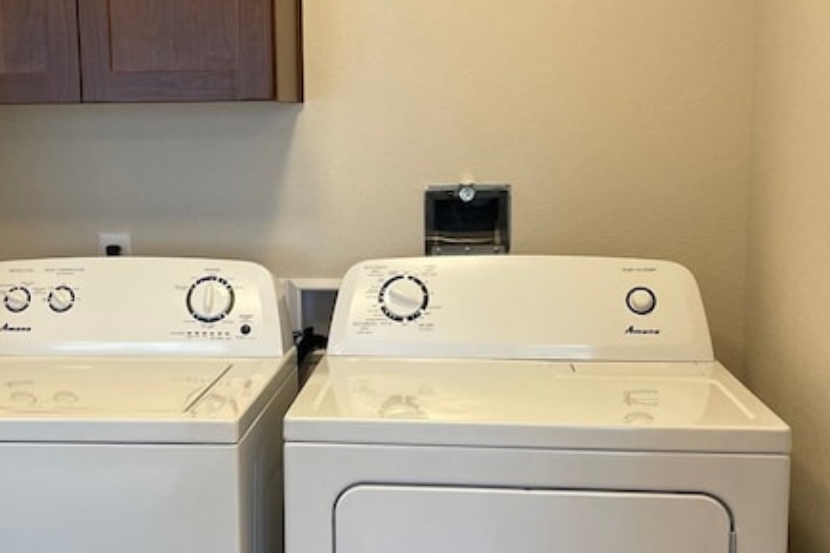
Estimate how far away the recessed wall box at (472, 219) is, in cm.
241.0
